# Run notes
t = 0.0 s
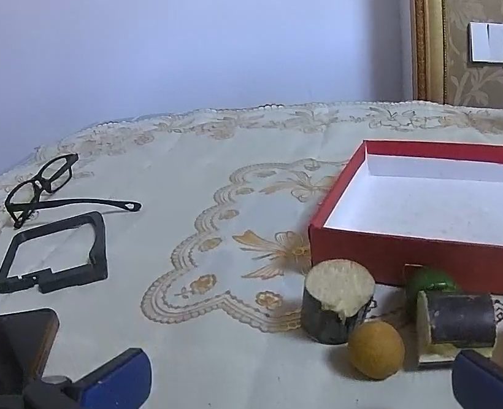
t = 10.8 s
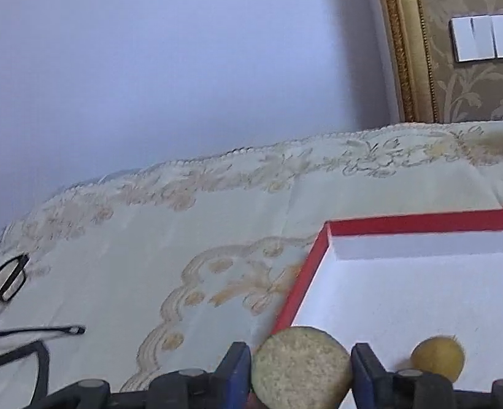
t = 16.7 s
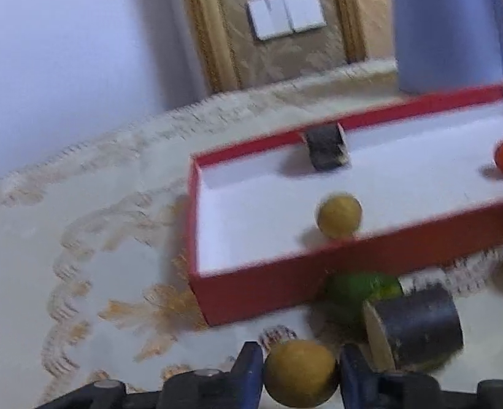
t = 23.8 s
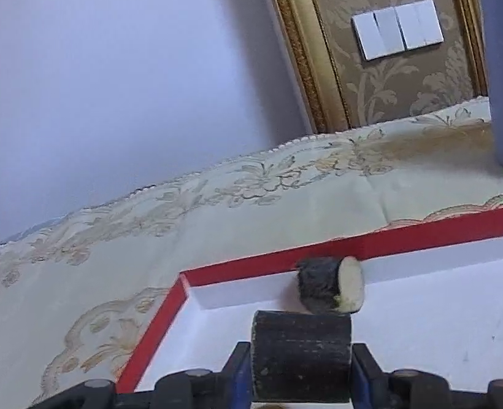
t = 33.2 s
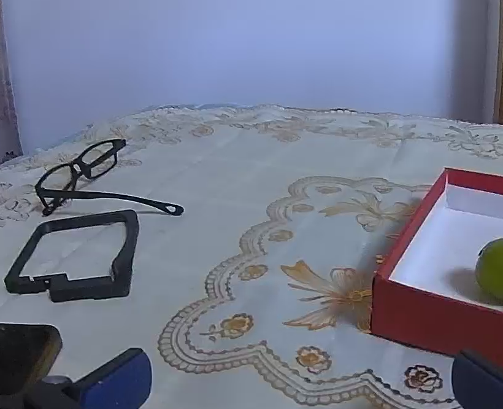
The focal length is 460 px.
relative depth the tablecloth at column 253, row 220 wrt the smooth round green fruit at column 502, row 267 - 13.5 cm
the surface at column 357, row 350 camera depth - 21.0 cm
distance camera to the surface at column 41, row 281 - 27.6 cm
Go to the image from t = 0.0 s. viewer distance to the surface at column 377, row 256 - 25.5 cm
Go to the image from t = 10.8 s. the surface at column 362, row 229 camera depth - 34.3 cm
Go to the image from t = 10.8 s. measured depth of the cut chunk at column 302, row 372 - 12.7 cm
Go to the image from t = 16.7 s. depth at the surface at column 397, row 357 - 16.4 cm
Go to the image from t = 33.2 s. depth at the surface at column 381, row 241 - 31.0 cm
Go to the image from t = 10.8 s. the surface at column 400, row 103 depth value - 85.5 cm
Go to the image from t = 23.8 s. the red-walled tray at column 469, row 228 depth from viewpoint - 26.4 cm
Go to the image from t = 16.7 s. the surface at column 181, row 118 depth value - 66.1 cm
